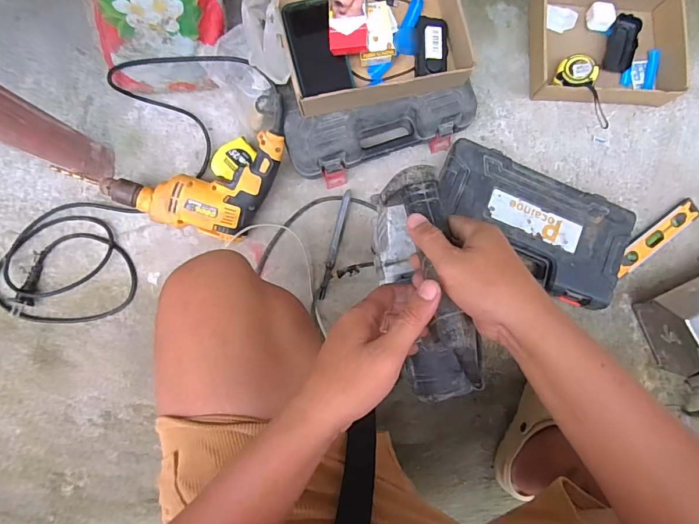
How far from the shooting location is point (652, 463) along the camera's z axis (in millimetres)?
254

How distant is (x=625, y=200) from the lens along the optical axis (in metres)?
0.745

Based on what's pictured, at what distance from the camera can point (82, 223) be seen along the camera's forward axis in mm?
748

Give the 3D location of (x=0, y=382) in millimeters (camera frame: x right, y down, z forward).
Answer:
(-554, 191, 733)

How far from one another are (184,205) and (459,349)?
1.634ft

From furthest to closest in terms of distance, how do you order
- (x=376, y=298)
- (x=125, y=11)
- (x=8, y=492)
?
(x=8, y=492) > (x=125, y=11) > (x=376, y=298)

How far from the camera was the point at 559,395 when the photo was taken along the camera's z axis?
0.945 feet

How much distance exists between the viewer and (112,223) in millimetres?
747

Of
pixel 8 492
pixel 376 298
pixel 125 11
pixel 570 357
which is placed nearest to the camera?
pixel 570 357

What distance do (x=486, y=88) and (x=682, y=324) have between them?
20.95 inches

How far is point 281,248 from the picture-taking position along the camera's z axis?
741 millimetres

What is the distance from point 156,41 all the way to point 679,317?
0.899 metres

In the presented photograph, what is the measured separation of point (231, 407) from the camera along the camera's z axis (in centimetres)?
41.5

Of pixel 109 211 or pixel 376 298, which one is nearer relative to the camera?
pixel 376 298

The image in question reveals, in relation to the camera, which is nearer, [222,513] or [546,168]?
[222,513]

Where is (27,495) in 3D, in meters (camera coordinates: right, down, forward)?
(-0.502, 0.367, 0.727)

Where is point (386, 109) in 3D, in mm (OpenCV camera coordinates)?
(63, -251, 663)

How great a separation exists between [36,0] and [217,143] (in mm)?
382

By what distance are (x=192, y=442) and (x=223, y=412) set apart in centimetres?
3.7

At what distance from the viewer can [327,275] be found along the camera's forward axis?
73.5cm

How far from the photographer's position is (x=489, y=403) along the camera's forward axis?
72.3cm

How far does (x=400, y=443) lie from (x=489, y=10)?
82.3cm

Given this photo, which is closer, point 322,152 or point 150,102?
point 322,152
